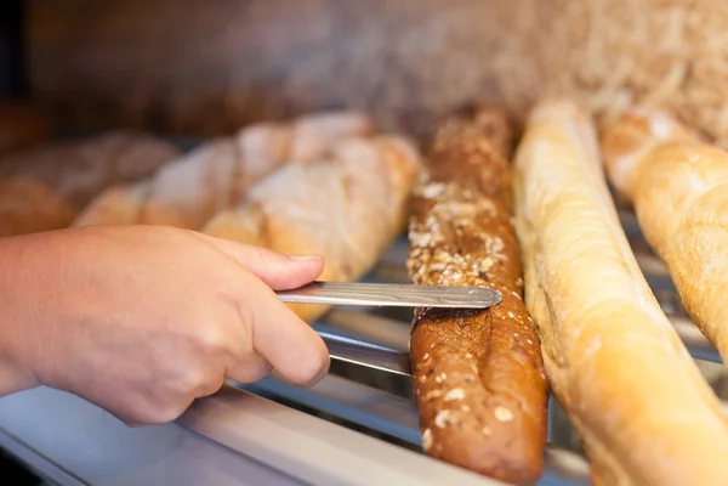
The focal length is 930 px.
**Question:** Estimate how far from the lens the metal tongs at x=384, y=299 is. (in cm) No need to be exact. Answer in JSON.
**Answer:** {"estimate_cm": 48}

